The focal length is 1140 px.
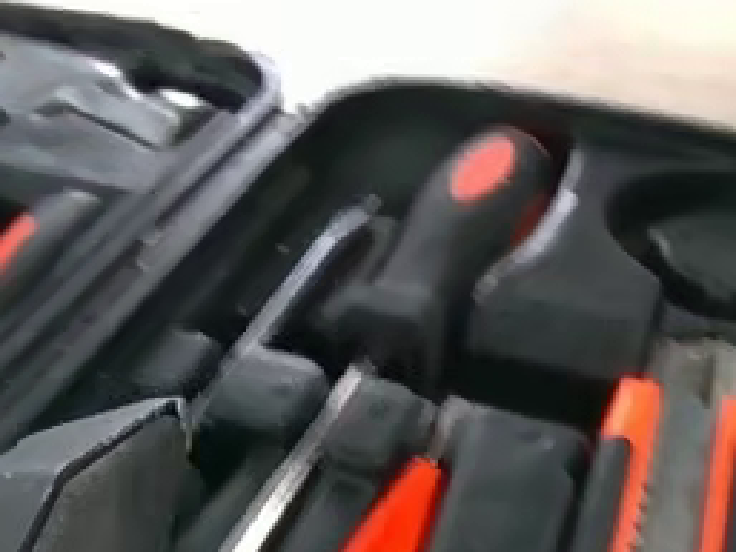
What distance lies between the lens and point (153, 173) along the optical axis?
0.265m

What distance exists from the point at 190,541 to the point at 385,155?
5.13 inches

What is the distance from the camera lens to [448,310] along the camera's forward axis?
22.2 centimetres

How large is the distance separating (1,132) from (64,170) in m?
0.029

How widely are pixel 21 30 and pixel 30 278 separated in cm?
13.0

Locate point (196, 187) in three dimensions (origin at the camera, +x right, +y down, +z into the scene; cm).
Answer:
(-3.6, -1.9, 25.2)

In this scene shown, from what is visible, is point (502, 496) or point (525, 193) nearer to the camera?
point (502, 496)

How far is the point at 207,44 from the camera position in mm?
313

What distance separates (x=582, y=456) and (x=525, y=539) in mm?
24

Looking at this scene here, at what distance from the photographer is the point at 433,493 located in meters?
0.186

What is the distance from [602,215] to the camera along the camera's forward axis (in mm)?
247

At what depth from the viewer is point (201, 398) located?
210 mm

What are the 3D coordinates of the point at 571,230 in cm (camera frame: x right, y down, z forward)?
(4.3, -1.0, 24.1)

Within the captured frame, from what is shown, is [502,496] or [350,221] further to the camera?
[350,221]

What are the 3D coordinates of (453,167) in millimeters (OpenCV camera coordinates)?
(20, -25, 263)

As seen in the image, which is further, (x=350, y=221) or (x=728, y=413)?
(x=350, y=221)

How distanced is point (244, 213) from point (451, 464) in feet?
0.275

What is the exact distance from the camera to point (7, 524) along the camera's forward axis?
2.89 inches

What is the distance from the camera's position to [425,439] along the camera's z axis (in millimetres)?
195

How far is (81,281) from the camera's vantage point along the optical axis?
0.221 metres

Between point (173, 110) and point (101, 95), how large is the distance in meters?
0.022
